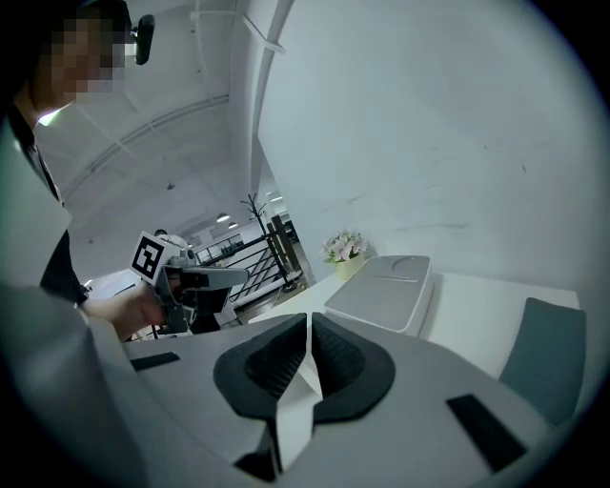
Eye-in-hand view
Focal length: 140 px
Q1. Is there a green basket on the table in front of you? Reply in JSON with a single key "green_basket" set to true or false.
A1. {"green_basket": false}

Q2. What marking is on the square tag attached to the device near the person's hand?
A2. It has a black-and-white blocky pattern, like a fiducial marker.

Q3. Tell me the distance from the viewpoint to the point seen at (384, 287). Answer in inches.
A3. 11.8 inches

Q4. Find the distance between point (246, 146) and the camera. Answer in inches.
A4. 70.9 inches

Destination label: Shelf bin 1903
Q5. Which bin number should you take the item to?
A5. Bin 1903

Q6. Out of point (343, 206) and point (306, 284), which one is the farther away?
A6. point (306, 284)

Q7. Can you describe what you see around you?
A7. A white table stands against a pale wall, with a flat white and grey case, a small pot of pink and white flowers and a dark grey-green item on it. On the left, a person is holding a device with a square tag on it. Behind them is a large room with a high ceiling, dark railings and a coat stand.

